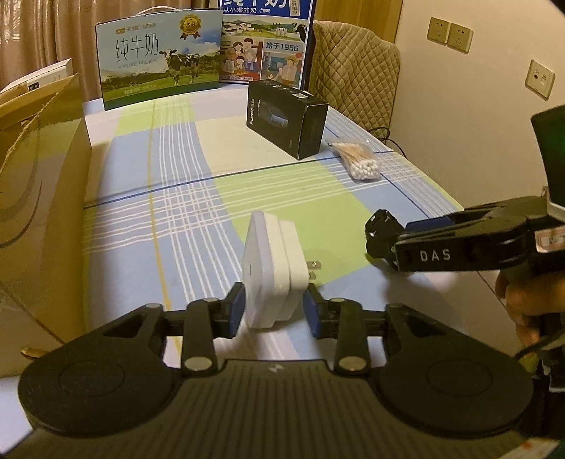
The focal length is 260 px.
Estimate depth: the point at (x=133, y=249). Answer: ~21.4 cm
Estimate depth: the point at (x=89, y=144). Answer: ~31.5 cm
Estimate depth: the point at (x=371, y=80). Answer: ~75.4 cm
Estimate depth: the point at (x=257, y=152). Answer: ~35.2 cm
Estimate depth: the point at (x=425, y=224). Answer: ~21.1 cm
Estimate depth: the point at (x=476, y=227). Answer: ~11.4 cm
